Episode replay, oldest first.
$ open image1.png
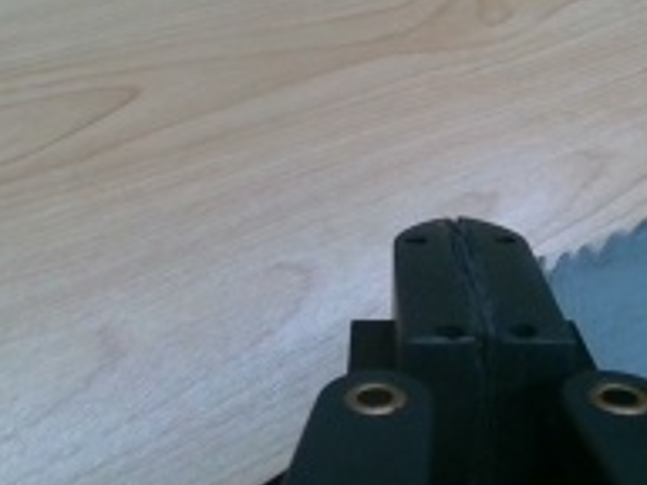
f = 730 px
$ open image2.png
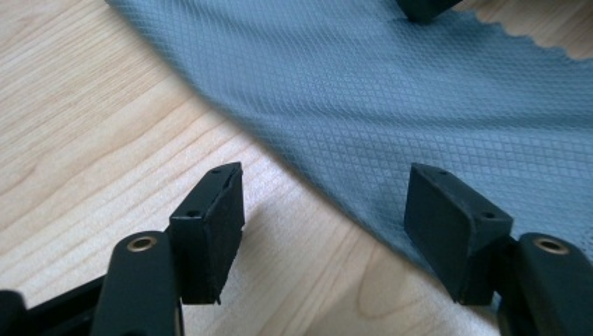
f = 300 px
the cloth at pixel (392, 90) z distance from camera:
13.1 centimetres.
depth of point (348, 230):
10.7 centimetres.
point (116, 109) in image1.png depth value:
18.1 centimetres.
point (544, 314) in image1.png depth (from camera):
8.7 centimetres.
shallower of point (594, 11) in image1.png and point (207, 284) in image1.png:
Point (207, 284) in image1.png.
